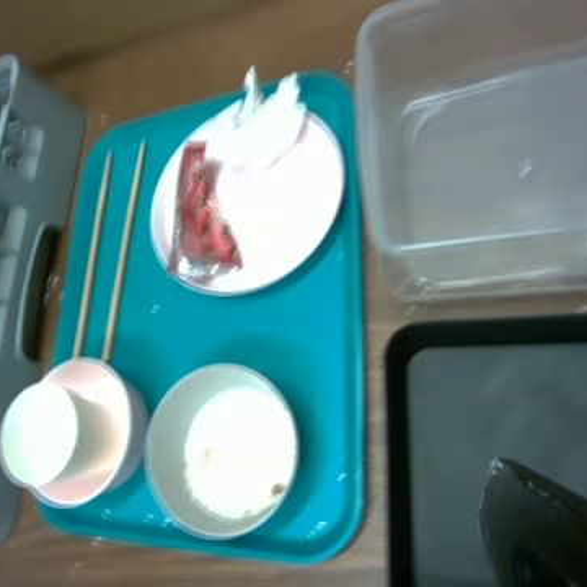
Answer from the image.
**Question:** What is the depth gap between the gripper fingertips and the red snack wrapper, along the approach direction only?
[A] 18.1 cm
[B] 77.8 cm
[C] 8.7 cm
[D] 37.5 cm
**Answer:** D

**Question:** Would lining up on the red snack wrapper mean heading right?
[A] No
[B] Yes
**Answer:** A

